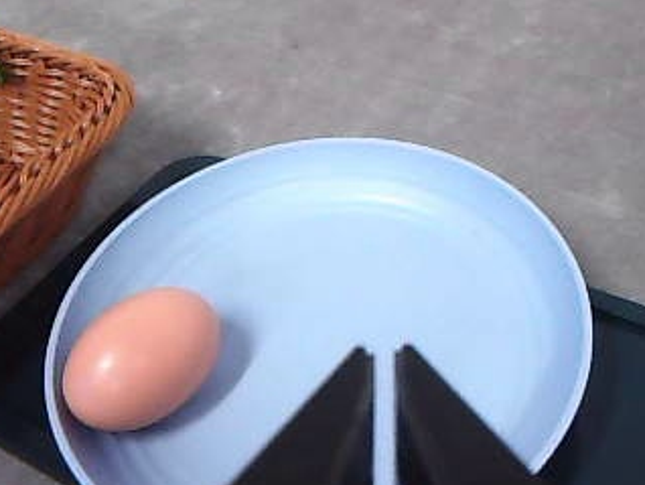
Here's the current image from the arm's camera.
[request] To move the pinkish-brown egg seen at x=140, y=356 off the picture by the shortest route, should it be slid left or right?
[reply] Left.
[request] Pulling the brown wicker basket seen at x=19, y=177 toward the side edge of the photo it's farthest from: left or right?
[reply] Right.
